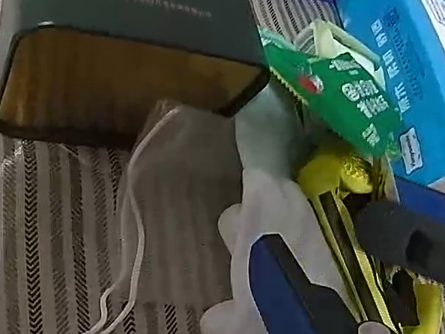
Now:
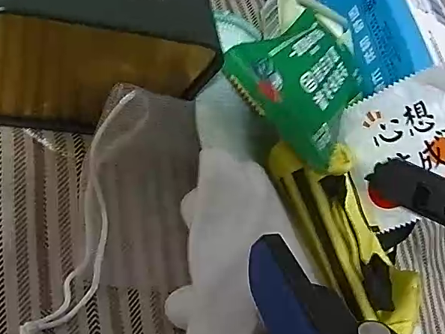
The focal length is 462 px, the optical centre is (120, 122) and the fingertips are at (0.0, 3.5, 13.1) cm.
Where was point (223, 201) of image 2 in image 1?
[264, 220]
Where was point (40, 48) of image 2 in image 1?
[79, 62]
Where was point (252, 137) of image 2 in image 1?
[288, 155]
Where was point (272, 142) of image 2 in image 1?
[304, 161]
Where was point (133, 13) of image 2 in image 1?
[180, 29]
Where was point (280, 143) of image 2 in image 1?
[312, 163]
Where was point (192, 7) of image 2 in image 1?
[238, 24]
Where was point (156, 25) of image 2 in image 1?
[201, 42]
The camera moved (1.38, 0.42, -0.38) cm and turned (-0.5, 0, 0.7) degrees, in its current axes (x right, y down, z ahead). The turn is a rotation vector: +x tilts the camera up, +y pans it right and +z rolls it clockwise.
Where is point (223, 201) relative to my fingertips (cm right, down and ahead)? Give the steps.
Same point in image 1: (264, 220)
Lens distortion: too large to triangulate
Depth ≈ 13.9 cm
Right of the camera = (x − centre x) × depth / focal length = (223 − 120) × 13.9 / 462 = 3.1 cm
Down from the camera = (y − centre y) × depth / focal length = (201 − 122) × 13.9 / 462 = 2.4 cm
From the fingertips = (right, down, depth) − fingertips = (3.1, 2.4, 13.9) − (0.0, 3.5, 13.1) = (3.1, -1.1, 0.8) cm
Between the fingers? maybe
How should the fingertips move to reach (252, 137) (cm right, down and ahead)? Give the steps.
Same point in image 1: (288, 155)
Lens distortion: too large to triangulate
Depth ≈ 15.9 cm
Right of the camera ≈ 4.7 cm
Down from the camera ≈ 0.5 cm
From the fingertips = (right, down, depth) − fingertips = (4.7, 0.5, 15.9) − (0.0, 3.5, 13.1) = (4.7, -3.0, 2.8) cm
Between the fingers? no
